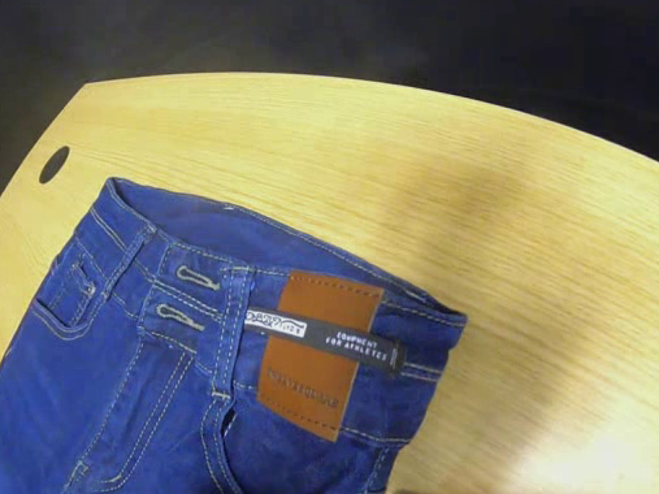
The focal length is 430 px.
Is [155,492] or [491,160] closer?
[155,492]

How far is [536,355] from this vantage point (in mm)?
146

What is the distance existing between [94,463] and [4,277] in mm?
278

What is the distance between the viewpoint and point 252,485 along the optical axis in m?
0.136

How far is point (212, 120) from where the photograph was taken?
11.61 inches

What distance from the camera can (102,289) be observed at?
9.07 inches

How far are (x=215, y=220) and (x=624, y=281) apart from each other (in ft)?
0.680

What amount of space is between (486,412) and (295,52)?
639mm

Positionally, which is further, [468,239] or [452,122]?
[452,122]

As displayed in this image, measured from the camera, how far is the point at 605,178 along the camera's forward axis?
0.565ft

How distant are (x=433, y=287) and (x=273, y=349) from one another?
0.241ft

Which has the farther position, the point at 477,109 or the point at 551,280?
the point at 477,109

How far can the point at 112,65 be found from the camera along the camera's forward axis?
1.637ft

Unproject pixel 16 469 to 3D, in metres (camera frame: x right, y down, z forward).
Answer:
(-0.224, 0.168, 0.192)

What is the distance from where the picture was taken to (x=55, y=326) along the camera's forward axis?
0.775ft

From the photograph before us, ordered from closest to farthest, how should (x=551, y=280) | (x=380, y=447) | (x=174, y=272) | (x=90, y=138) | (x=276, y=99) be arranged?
(x=380, y=447) → (x=551, y=280) → (x=174, y=272) → (x=276, y=99) → (x=90, y=138)

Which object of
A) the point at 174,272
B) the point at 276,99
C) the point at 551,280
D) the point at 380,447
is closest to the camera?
the point at 380,447

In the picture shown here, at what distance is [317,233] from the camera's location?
8.16 inches

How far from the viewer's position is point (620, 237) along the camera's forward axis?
0.156 meters

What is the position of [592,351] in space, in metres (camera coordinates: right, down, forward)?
(0.107, 0.039, 0.138)

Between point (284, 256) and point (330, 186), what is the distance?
0.175 feet

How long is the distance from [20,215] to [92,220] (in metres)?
0.196

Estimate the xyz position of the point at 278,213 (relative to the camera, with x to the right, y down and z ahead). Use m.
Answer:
(-0.027, -0.021, 0.224)
